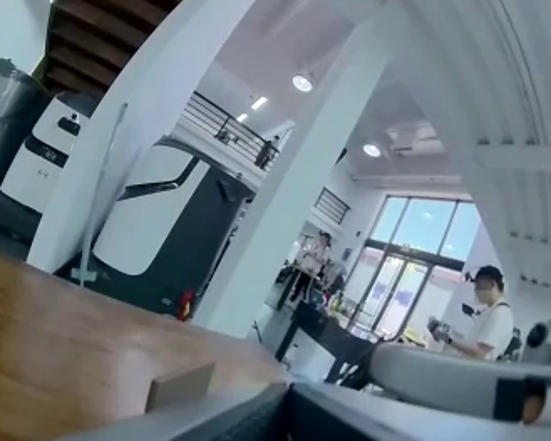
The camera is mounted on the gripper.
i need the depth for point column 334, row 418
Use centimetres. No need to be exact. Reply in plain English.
Along the camera's viewing axis, point column 334, row 418 is 7 cm out.
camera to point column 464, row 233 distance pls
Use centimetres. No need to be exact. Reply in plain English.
The range from the camera to point column 464, row 233 is 429 cm.
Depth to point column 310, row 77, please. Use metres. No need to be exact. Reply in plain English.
The distance between the lens and point column 310, row 77 is 4.42 m.
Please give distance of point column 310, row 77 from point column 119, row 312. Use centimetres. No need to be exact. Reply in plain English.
Between point column 310, row 77 and point column 119, row 312, the distance is 494 cm.
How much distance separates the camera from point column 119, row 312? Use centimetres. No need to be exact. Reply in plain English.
Point column 119, row 312 has a depth from the camera of 49 cm.
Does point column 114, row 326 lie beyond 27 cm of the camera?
yes
